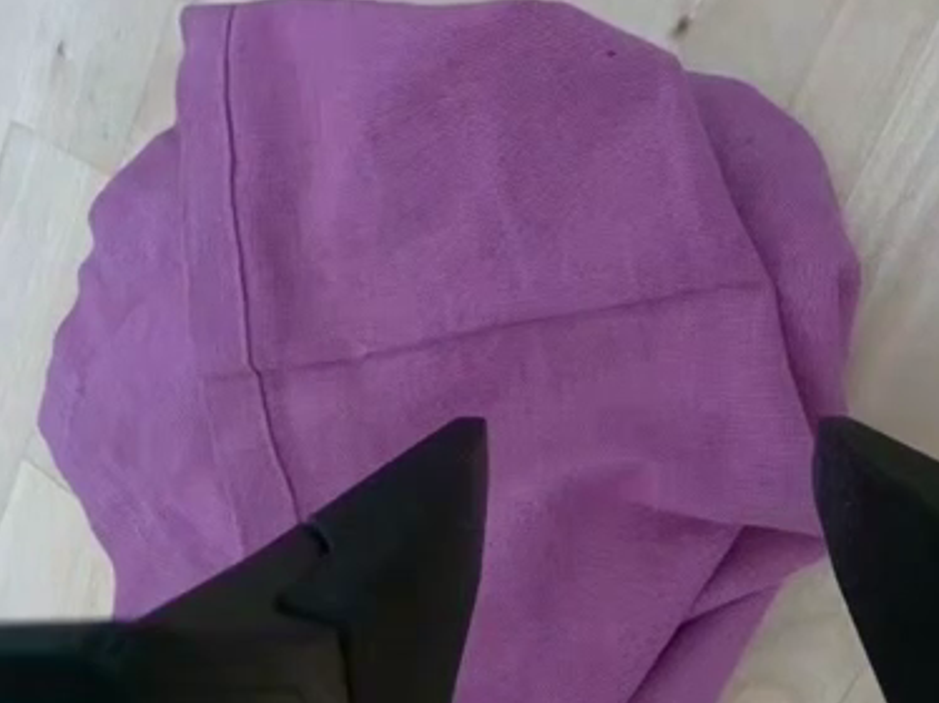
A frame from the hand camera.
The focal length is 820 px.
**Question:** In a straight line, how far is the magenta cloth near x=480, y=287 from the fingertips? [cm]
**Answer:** About 6.9 cm.

